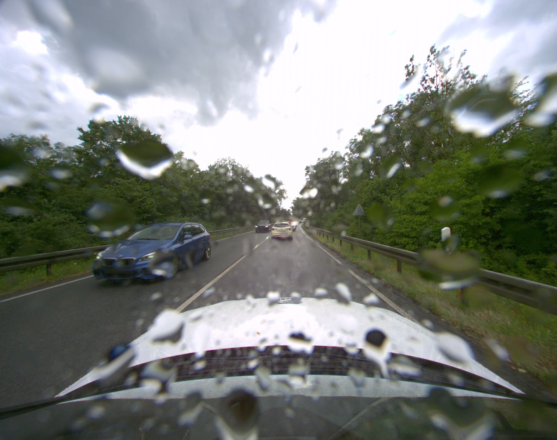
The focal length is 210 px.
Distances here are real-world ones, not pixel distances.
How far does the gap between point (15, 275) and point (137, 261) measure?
13.5 ft

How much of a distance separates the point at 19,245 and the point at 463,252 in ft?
46.0

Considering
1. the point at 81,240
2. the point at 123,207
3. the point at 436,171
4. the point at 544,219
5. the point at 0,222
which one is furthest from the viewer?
the point at 123,207

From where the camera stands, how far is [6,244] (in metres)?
6.77

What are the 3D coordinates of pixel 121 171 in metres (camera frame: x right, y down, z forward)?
(-12.02, -3.45, 15.59)

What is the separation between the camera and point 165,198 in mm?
16195

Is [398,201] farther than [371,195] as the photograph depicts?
No

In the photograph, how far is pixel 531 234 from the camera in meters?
5.35

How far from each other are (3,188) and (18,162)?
4.90ft

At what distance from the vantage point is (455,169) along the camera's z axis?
23.3 feet

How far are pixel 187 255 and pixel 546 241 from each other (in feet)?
31.5

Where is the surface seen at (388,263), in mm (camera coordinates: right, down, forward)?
(3654, 1517, 7164)

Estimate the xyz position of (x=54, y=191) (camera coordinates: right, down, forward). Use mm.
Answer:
(-11036, -1276, 10089)

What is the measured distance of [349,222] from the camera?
56.2 feet

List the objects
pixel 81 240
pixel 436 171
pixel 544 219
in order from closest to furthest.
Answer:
pixel 544 219, pixel 81 240, pixel 436 171

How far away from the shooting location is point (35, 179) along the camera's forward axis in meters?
8.77

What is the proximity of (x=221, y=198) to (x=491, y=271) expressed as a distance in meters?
32.1

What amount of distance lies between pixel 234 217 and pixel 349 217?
88.3ft

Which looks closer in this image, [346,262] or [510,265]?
[510,265]

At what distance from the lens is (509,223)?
18.3 feet

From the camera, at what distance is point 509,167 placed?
18.6 feet

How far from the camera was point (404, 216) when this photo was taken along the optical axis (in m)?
7.73
